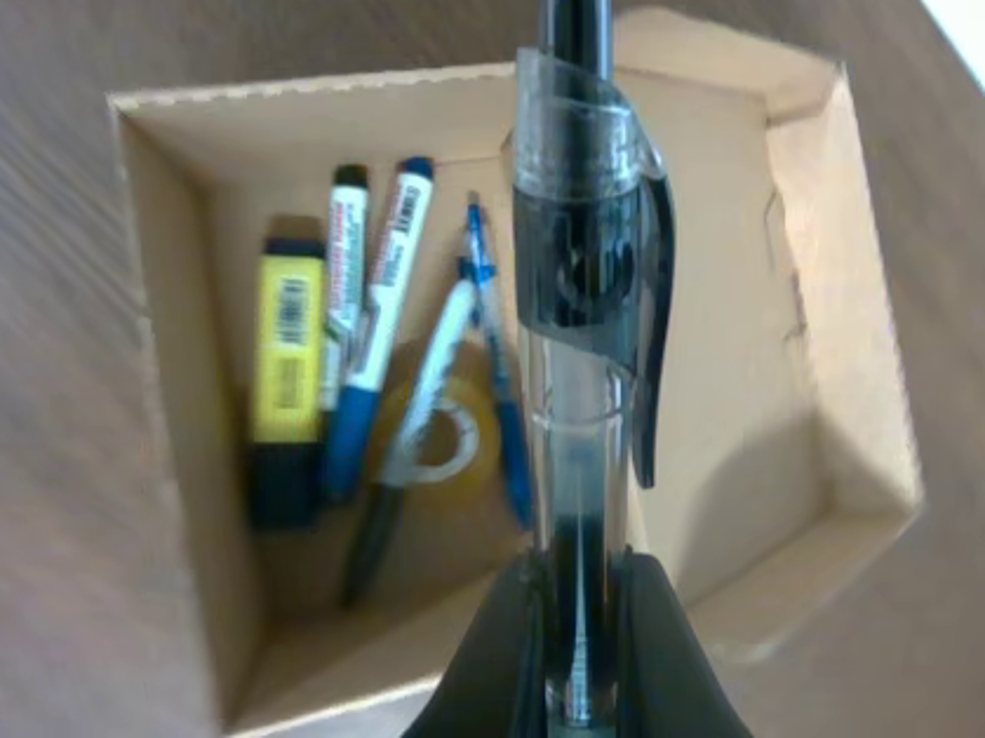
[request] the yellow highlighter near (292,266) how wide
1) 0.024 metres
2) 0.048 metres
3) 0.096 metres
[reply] 1
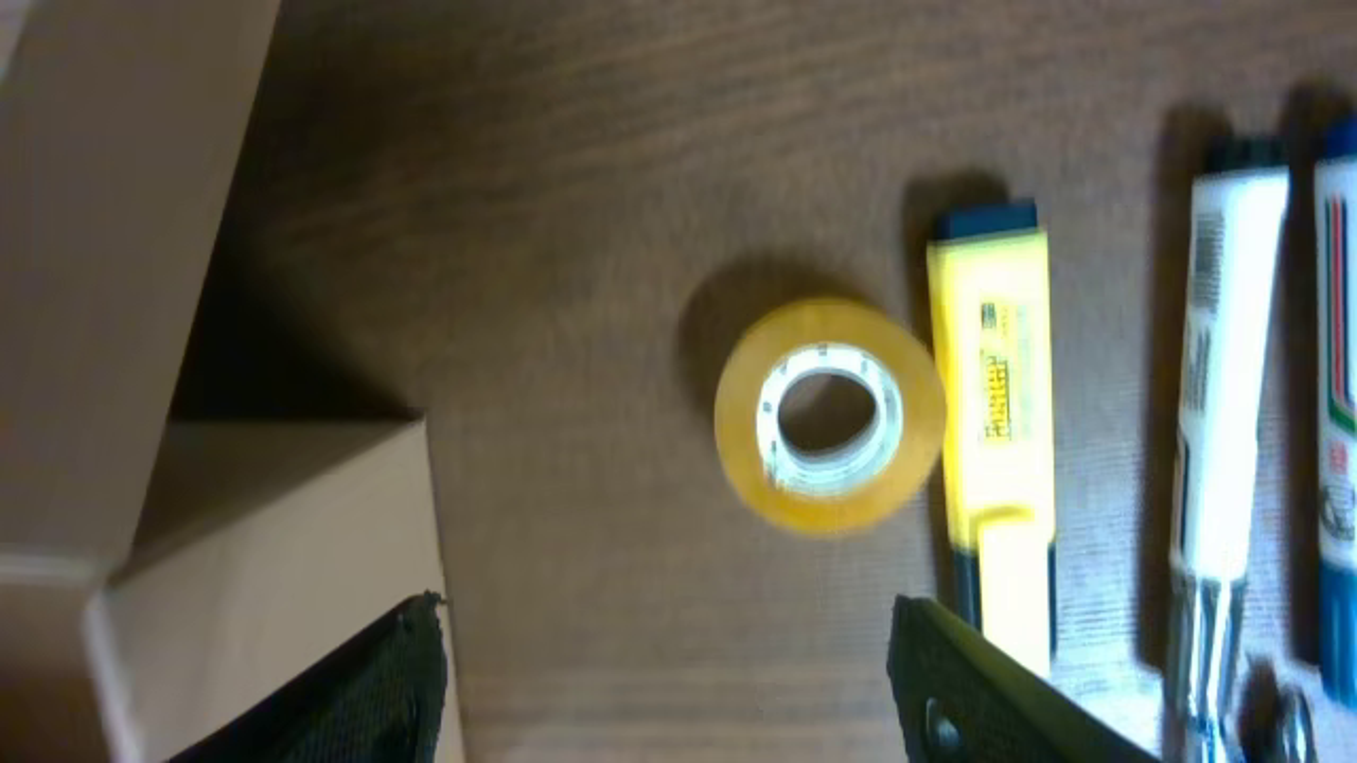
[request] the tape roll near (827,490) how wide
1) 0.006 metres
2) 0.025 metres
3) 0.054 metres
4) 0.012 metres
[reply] 3
